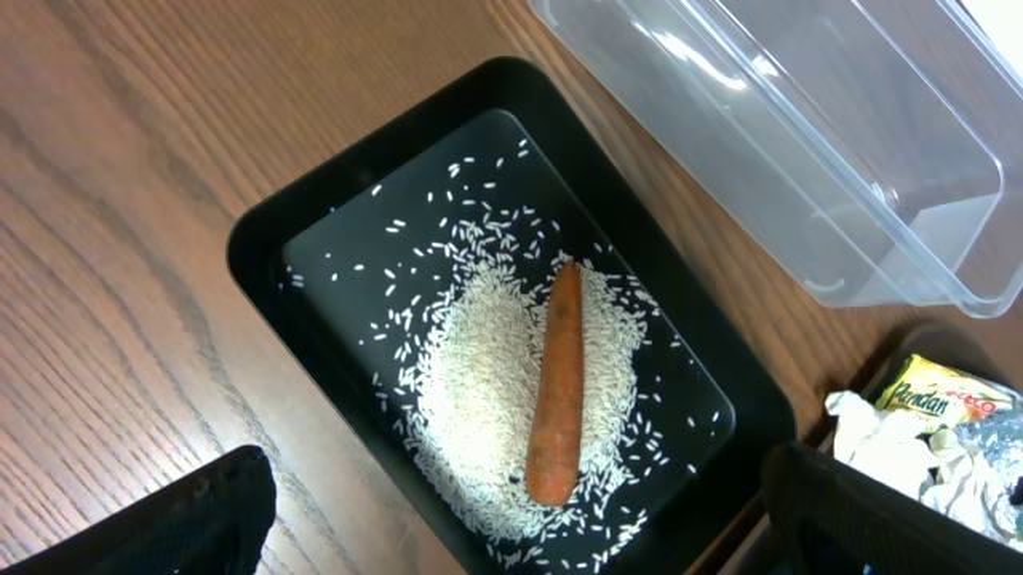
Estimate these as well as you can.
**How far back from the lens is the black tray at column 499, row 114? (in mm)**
Around 306 mm.

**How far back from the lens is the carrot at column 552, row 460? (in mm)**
Around 262 mm.

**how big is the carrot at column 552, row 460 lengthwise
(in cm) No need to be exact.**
Probably 13 cm.

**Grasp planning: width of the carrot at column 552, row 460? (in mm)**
Best guess: 23 mm.

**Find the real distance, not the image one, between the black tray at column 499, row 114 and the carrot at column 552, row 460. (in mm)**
I get 197 mm.

